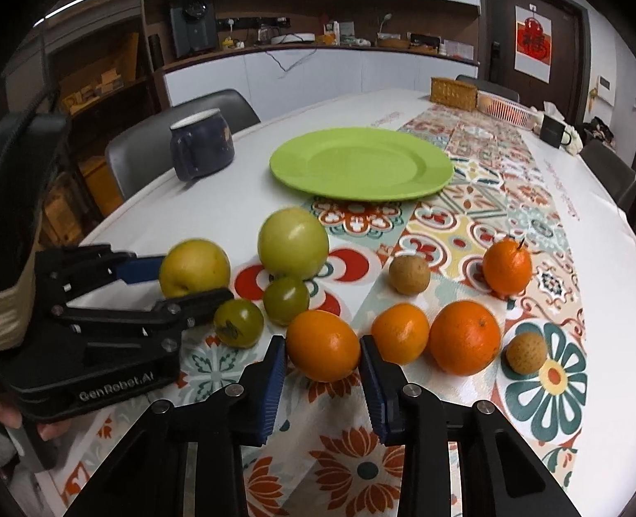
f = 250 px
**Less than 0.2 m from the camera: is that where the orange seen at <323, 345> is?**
yes

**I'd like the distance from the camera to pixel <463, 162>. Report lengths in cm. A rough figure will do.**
Roughly 31 cm from the viewpoint.

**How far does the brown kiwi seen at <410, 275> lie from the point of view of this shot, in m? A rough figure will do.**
It's 0.15 m away.

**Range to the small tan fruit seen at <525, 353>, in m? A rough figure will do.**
Depth: 0.10 m.

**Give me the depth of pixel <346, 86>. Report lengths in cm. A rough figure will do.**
Looks like 151 cm.

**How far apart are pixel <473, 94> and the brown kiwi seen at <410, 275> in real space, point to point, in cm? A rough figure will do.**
It comes to 86 cm.

